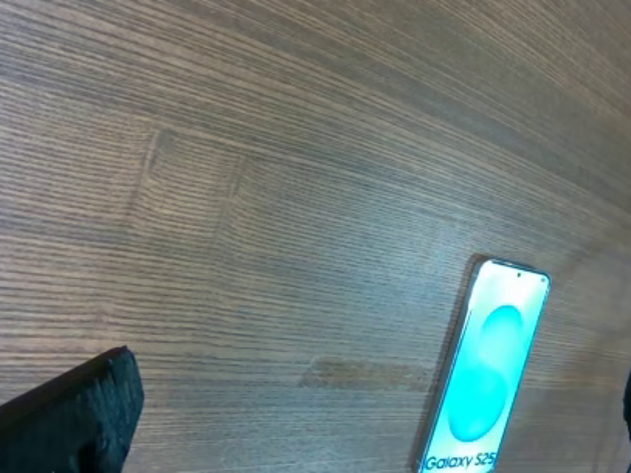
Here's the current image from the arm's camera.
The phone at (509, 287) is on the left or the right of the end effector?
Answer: right
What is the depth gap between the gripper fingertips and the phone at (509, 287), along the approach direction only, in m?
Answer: 0.195
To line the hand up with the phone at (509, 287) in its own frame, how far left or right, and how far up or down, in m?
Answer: 0.076 to the right and 0.121 down
